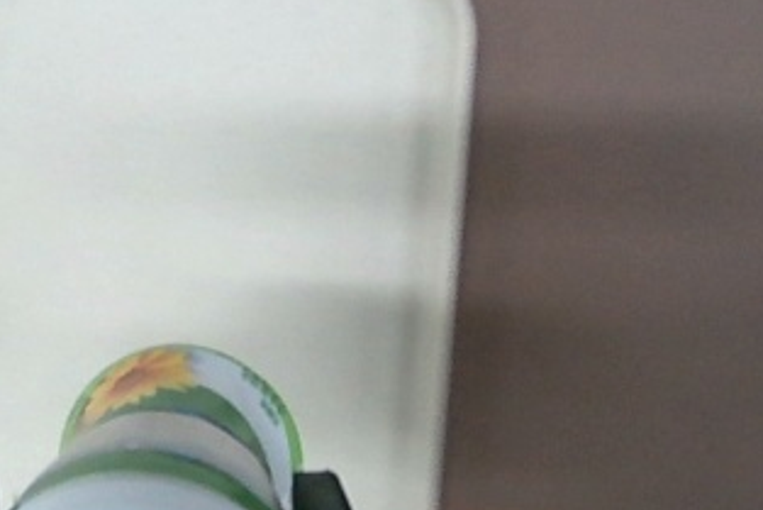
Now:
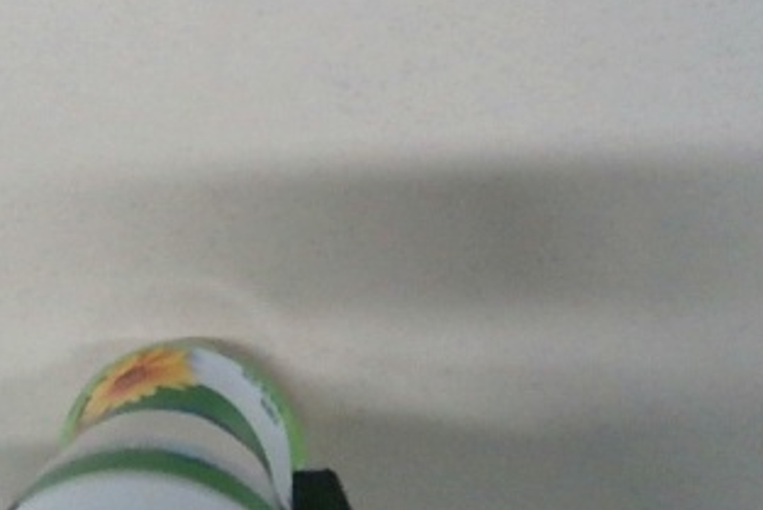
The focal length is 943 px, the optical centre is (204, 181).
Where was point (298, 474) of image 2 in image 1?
on the gripper
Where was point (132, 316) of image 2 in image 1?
out of view
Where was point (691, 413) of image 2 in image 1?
[204, 342]
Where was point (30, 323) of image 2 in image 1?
out of view
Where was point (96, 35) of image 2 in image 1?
out of view
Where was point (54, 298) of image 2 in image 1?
out of view
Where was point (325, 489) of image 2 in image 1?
on the gripper
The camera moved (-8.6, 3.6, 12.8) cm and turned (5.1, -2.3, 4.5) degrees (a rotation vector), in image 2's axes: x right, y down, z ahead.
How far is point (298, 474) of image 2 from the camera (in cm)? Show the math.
Match in image 1: it moves with the camera, so can't triangulate
Depth: about 14.2 cm
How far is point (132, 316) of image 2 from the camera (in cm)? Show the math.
Match in image 1: out of view, so can't triangulate
Depth: about 21.0 cm
